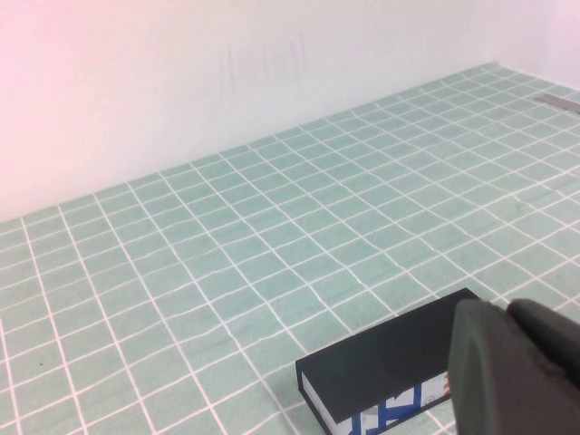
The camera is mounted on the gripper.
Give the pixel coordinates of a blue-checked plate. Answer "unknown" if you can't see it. unknown
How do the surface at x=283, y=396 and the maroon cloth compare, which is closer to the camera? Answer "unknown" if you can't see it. unknown
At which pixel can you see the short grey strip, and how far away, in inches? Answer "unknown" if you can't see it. x=561, y=101, 31 in
